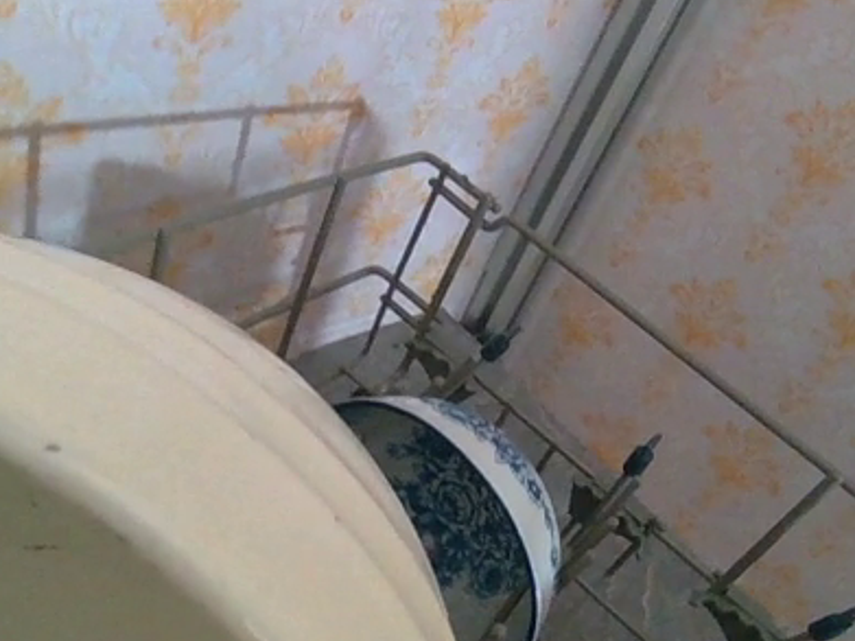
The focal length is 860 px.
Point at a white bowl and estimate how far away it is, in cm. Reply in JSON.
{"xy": [25, 565], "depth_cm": 11.1}
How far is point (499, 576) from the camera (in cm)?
34.0
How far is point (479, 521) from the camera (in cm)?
34.7
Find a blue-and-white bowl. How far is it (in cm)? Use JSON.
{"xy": [451, 506], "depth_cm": 35.2}
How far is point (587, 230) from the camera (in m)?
0.575
